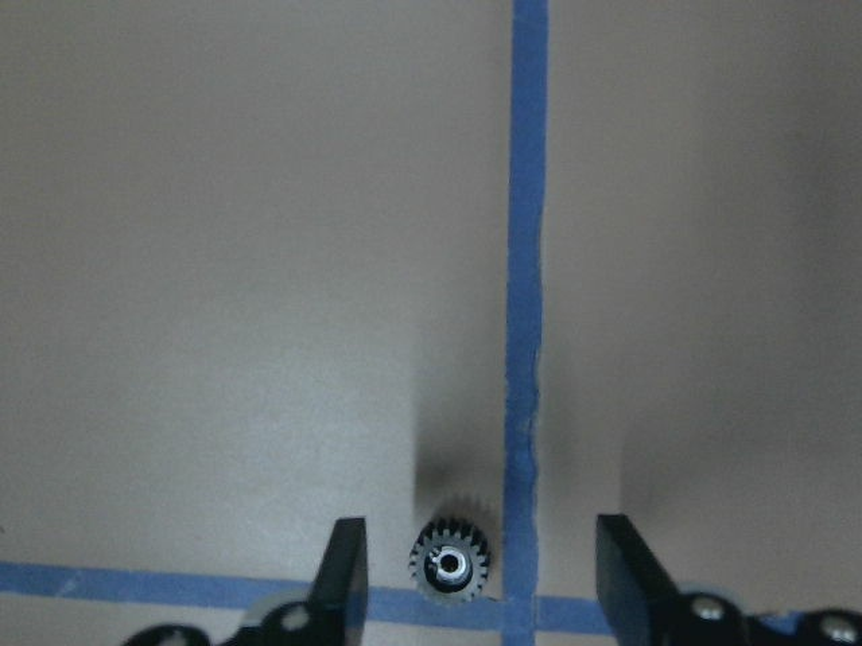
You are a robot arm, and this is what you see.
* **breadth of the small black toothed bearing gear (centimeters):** 2.2
